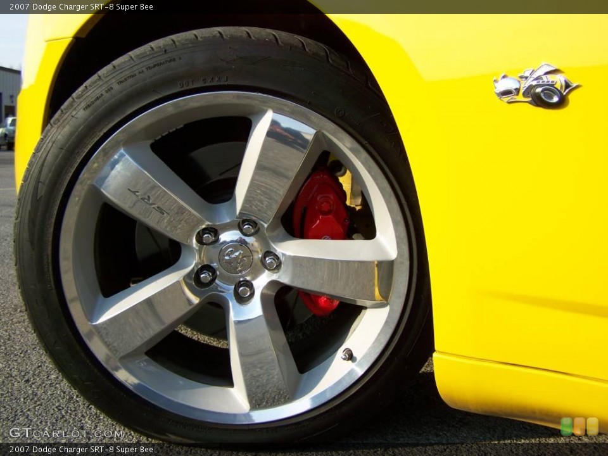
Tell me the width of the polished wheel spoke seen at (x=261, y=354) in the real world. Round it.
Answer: 0.1 meters
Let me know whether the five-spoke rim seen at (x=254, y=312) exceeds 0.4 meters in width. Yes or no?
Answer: yes
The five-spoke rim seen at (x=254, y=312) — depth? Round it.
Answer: 1.4 meters
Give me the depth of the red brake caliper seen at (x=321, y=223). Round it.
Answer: 1.5 meters
